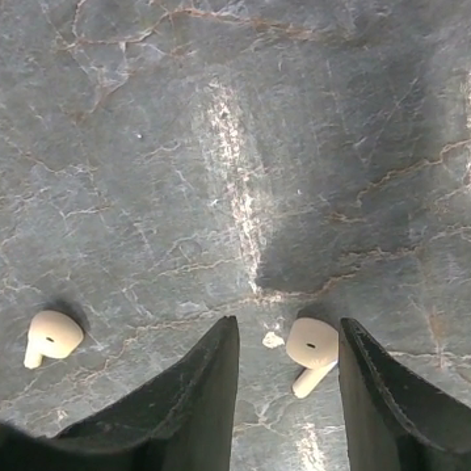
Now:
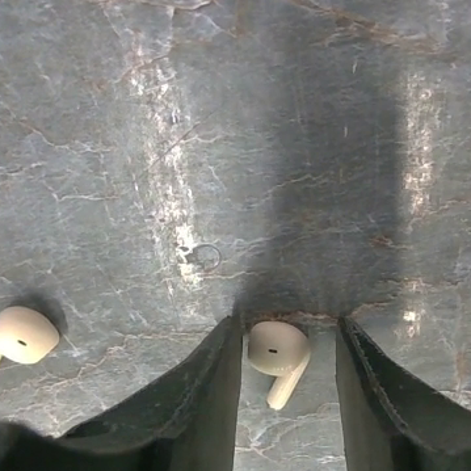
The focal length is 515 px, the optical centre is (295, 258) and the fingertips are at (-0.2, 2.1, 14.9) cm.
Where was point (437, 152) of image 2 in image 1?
[368, 129]
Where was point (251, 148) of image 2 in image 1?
[207, 150]
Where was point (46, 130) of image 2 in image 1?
[46, 160]
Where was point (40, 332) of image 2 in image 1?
[65, 330]
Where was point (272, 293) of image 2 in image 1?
[249, 276]
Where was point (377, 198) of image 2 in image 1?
[323, 179]
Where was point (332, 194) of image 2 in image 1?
[284, 180]
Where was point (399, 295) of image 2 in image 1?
[362, 266]
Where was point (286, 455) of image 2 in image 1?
[292, 428]
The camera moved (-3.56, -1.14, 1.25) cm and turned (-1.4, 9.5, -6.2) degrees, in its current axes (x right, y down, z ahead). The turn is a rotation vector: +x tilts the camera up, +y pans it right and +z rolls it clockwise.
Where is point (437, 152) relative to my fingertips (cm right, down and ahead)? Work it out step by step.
Same point in image 1: (368, 129)
Lens distortion: small
Without the rotation = (368, 129) rotated by (1.4, -9.5, 6.2) degrees = (297, 121)
Shift in x = 297 − 437 = -140 px
Pixels from centre = 297 − 295 = 2 px
Depth = (focal length × move right − pixels from centre × move ahead) ÷ shift = (515 × (-3.56) − 2 × 1.25) ÷ (-140) = (-1833.4 − 2.5) ÷ (-140) = -1835.9 ÷ (-140) = 13.1 cm
Right of the camera = (x − centre x) × depth ÷ focal length = (437 − 295) × 13.1 ÷ 515 = 3.6 cm
Down from the camera = (y − centre y) × depth ÷ focal length = (152 − 258) × 13.1 ÷ 515 = -2.7 cm
From the fingertips = (right, down, depth) − fingertips = (3.6, -2.7, 13.1) − (-0.2, 2.1, 14.9) = (3.8, -4.8, -1.8) cm
Between the fingers? no
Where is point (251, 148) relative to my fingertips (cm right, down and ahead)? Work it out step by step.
Same point in image 1: (207, 150)
Lens distortion: small
Without the rotation = (207, 150) rotated by (1.4, -9.5, 6.2) degrees = (129, 118)
Shift in x = 129 − 251 = -122 px
Pixels from centre = 129 − 295 = -166 px
Depth = (focal length × move right − pixels from centre × move ahead) ÷ shift = (515 × (-3.56) − (-166) × 1.25) ÷ (-122) = (-1833.4 − (-207.5)) ÷ (-122) = -1625.9 ÷ (-122) = 13.3 cm
Right of the camera = (x − centre x) × depth ÷ focal length = (251 − 295) × 13.3 ÷ 515 = -1.1 cm
Down from the camera = (y − centre y) × depth ÷ focal length = (148 − 258) × 13.3 ÷ 515 = -2.8 cm
From the fingertips = (right, down, depth) − fingertips = (-1.1, -2.8, 13.3) − (-0.2, 2.1, 14.9) = (-0.9, -4.9, -1.6) cm
Between the fingers? no
